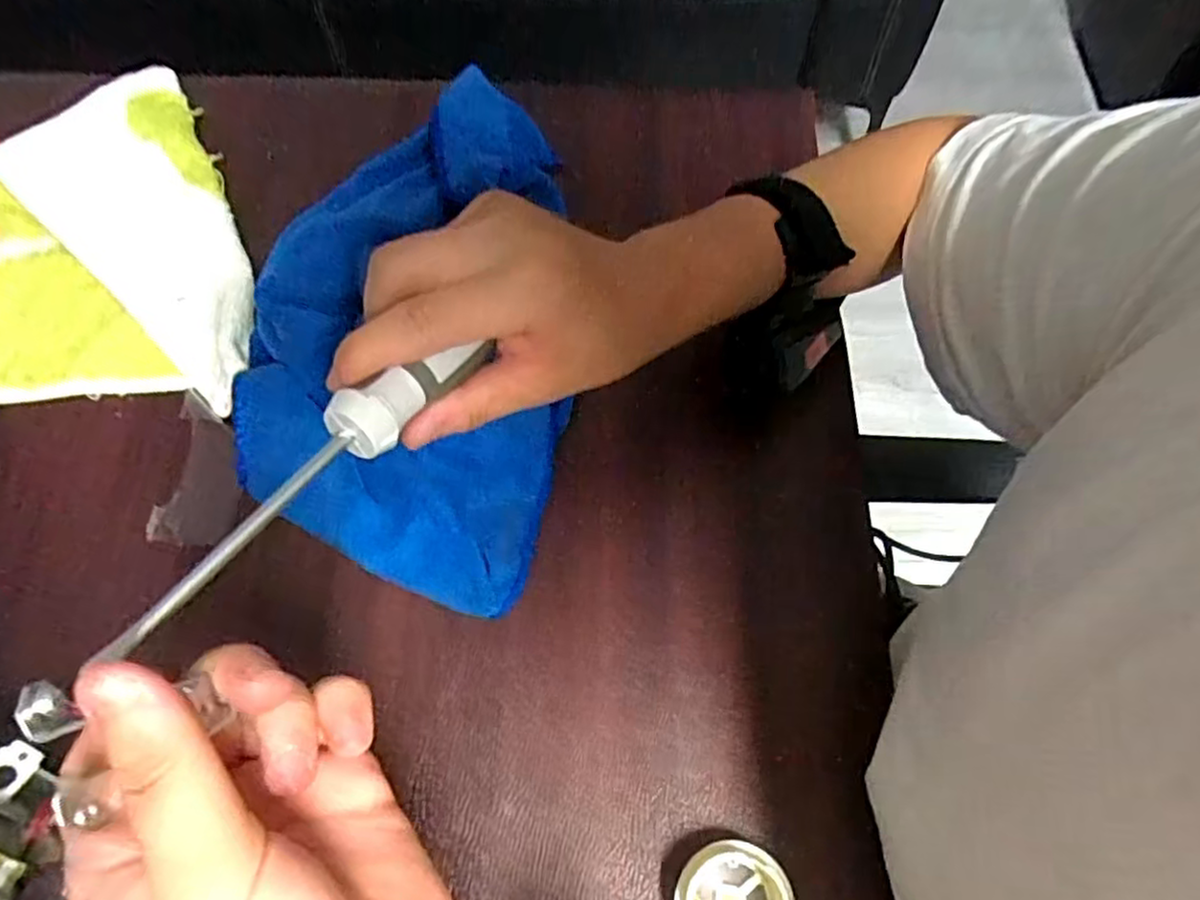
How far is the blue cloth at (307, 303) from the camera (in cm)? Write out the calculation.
Edges: (483, 75), (358, 567)
Actual span ~ 27.8 cm
Apparent span = sqrt((483 - 358)**2 + (567 - 75)**2) = 508 px
Focal length ~ 700 px
Depth = focal length * actual span / apparent span = 700 * 27.8 / 508 = 38.3 cm
